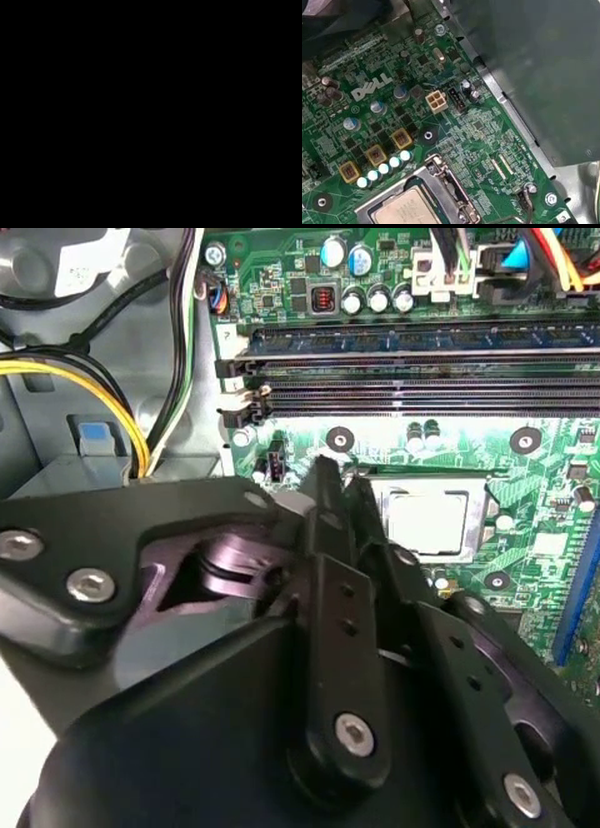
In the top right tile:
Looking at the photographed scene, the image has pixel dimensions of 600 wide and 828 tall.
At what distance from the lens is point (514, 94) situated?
220mm

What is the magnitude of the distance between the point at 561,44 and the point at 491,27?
68mm

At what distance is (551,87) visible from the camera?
158 millimetres

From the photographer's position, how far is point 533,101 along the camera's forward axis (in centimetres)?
19.5

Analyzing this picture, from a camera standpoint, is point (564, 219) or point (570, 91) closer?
point (570, 91)

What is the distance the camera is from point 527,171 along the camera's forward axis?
223mm

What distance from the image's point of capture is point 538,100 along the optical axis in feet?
0.606

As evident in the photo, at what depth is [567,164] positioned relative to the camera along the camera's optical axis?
19.8 centimetres

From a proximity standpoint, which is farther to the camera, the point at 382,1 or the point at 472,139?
the point at 472,139

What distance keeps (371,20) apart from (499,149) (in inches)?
4.19

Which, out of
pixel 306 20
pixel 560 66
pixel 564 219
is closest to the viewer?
pixel 560 66

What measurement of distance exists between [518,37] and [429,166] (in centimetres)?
10.2

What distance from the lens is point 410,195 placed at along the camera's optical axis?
0.710 ft

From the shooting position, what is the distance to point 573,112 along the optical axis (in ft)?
0.490

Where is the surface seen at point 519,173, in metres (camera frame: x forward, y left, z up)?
(0.223, -0.044, -0.039)

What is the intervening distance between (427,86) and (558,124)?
3.71 inches

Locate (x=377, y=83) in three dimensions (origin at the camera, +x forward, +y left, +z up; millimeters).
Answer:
(237, 47, 18)

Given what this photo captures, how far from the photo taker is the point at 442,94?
233 mm

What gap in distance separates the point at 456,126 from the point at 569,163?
0.248ft

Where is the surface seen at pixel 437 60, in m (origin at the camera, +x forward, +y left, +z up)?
(0.239, 0.008, 0.033)

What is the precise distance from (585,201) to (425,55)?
0.471 feet

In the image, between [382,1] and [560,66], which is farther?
[382,1]

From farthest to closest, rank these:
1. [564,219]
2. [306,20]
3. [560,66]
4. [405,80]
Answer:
1. [405,80]
2. [564,219]
3. [306,20]
4. [560,66]
